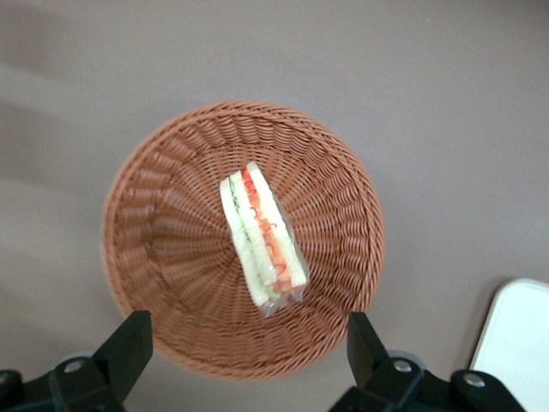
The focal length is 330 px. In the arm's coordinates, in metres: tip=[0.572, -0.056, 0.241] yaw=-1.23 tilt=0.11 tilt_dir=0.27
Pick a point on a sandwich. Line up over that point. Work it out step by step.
Sandwich: pixel (262, 241)
Where the gripper would land: (260, 266)
Offset right in the picture ≈ 0.001 m
Offset up in the picture ≈ 0.019 m
Picture right, in the arm's axes = (cos(yaw), sin(yaw)) = (cos(-1.23), sin(-1.23)) = (0.334, -0.942)
Picture up, in the arm's axes = (-sin(yaw), cos(yaw)) = (0.942, 0.334)
Move = offset right × picture right + offset up × picture up = 0.001 × (0.334, -0.942) + 0.019 × (0.942, 0.334) = (0.018, 0.005) m
Goal = tip + move = (0.572, -0.056) + (0.018, 0.005) = (0.590, -0.051) m
Distance to move = √(0.018² + 0.005²) = 0.019 m
Already lined up (within 0.02 m)? 0.019 < 0.02, so yes
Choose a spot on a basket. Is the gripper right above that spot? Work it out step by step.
Basket: pixel (171, 249)
Where the gripper would land: (260, 266)
Offset right in the picture ≈ -0.106 m
Offset up in the picture ≈ -0.003 m
Picture right, in the arm's axes = (cos(yaw), sin(yaw)) = (cos(-1.23), sin(-1.23)) = (0.334, -0.942)
Picture up, in the arm's axes = (-sin(yaw), cos(yaw)) = (0.942, 0.334)
Move = offset right × picture right + offset up × picture up = -0.106 × (0.334, -0.942) + (-0.003) × (0.942, 0.334) = (-0.038, 0.099) m
Goal = tip + move = (0.572, -0.056) + (-0.038, 0.099) = (0.534, 0.043) m
Distance to move = √((-0.038)² + 0.099²) = 0.106 m
Lined up (within 0.02 m)? 0.106 ≥ 0.02, so no
